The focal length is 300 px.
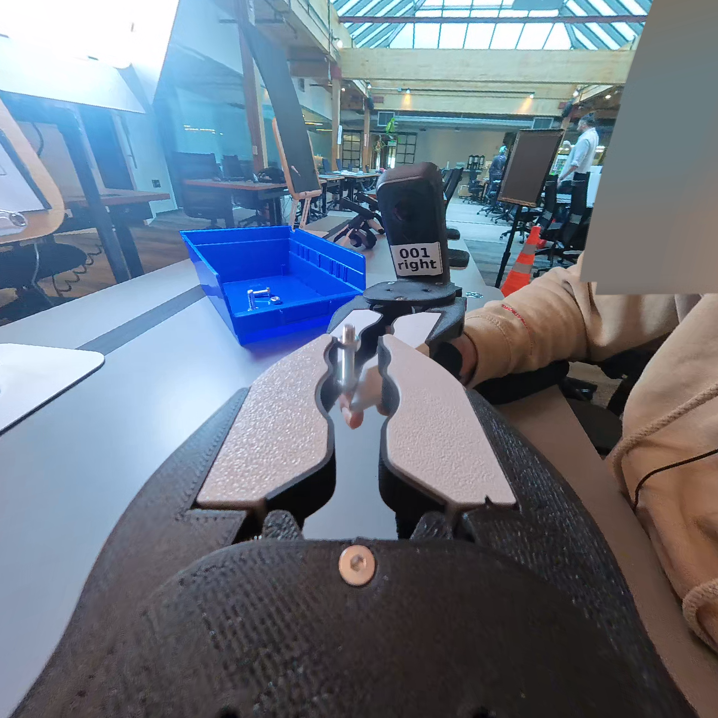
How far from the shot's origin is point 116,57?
48.9cm

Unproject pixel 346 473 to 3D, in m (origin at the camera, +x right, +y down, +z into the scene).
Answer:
(-0.010, 0.097, 0.253)

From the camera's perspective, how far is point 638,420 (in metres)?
0.237

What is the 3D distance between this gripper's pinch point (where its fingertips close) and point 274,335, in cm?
31.5

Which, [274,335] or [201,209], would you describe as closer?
[274,335]

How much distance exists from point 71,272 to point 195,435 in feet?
10.359

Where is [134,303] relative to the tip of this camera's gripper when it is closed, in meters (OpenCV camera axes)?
(-0.384, -0.086, 0.372)

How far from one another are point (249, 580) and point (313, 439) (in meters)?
0.033

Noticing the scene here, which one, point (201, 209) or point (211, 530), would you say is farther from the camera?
point (201, 209)

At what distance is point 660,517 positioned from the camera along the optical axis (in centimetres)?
20.0

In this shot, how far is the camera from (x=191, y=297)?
548mm

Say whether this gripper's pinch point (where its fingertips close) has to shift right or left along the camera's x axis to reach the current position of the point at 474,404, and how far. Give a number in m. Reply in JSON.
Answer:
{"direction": "right", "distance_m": 0.035}

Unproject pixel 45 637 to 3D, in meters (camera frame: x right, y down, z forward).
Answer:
(-0.164, 0.146, 0.158)

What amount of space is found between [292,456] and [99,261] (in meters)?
3.939

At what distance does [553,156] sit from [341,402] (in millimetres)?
1763

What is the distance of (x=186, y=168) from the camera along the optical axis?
3221mm

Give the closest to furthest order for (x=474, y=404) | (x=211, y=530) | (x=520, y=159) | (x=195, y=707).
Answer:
(x=195, y=707) → (x=211, y=530) → (x=474, y=404) → (x=520, y=159)

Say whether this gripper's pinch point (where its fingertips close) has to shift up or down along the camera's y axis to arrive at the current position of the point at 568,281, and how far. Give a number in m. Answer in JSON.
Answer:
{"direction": "up", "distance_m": 0.083}

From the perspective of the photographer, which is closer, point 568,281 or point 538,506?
point 538,506

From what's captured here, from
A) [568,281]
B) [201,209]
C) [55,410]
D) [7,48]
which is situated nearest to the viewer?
[55,410]

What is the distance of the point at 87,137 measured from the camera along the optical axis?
357.4cm

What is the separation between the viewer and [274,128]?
92.9 centimetres

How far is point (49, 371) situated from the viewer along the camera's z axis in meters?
0.341

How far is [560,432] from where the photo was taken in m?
0.306

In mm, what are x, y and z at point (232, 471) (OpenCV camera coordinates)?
(-29, 26, 69)

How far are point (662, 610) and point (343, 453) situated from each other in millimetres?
227

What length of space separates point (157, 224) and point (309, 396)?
18.819 feet
